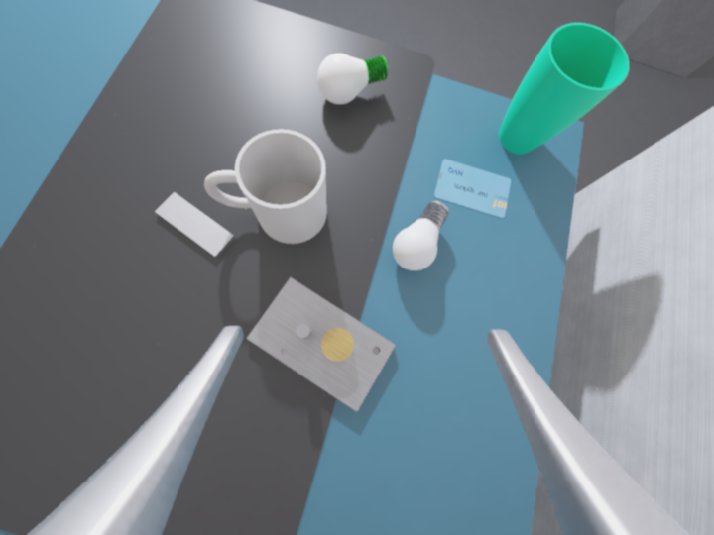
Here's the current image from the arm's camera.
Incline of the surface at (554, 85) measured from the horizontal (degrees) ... 89
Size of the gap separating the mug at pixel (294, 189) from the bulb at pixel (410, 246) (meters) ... 0.08
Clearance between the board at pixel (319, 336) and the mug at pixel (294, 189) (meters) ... 0.04
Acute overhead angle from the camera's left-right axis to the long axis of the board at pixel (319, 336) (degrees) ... 32
